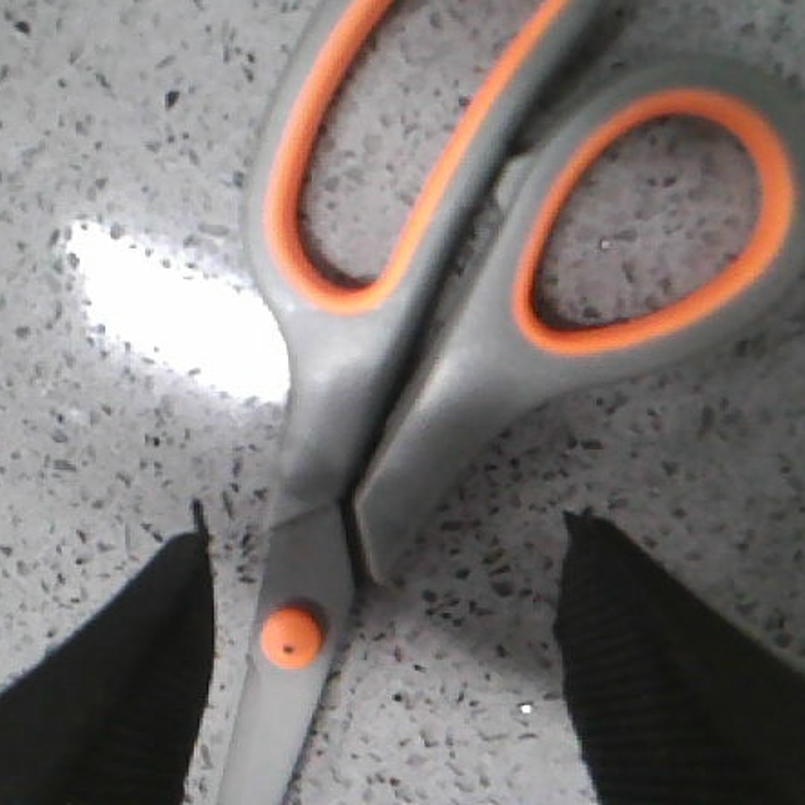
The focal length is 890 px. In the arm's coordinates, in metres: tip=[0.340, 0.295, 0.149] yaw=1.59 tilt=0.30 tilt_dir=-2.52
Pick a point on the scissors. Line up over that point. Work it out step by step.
Scissors: pixel (334, 461)
Spot straight below the gripper: (418, 544)
Gap right in the image ≈ -0.012 m
Gap up in the image ≈ 0.014 m
Image right, in the arm's axes = (cos(yaw), sin(yaw)) = (cos(1.59), sin(1.59)) = (-0.019, 1.000)
Image up, in the arm's axes = (-sin(yaw), cos(yaw)) = (-1.000, -0.019)
Move = gap right * image right + gap up * image up = -0.012 * (-0.019, 1.000) + 0.014 * (-1.000, -0.019) = (-0.014, -0.012) m
New position = tip + move = (0.340, 0.295) + (-0.014, -0.012) = (0.326, 0.283) m
Distance to move = sqrt((-0.014)^2 + (-0.012)^2) = 0.018 m
Lined up to begin with (within 0.02 m)? 0.018 < 0.02, so yes
